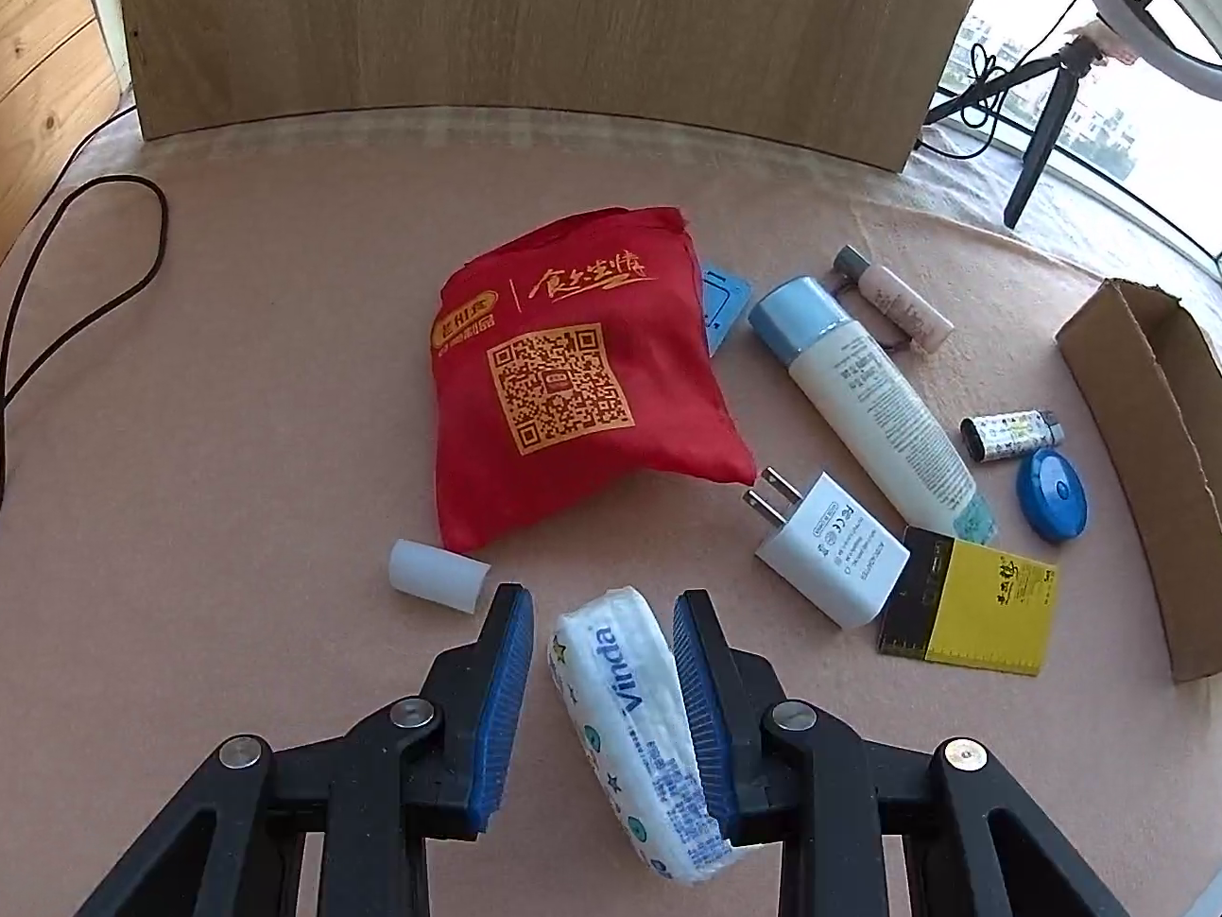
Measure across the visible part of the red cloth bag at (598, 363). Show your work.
Physical size ≈ 8.9 cm
Endpoints: (437, 403), (705, 338)
Apparent size = √((705 - 437)² + (403 - 338)²) = 276 px
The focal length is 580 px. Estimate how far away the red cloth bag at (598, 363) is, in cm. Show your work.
Depth = focal length × physical size / apparent size = 580 × 8.9 / 276 = 18.7 cm
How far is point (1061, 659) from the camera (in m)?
0.197
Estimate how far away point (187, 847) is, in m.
0.045
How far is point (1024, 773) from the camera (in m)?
0.171
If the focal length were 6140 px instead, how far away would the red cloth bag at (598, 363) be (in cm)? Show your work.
Depth = focal length × physical size / apparent size = 6140 × 8.9 / 276 = 198.0 cm
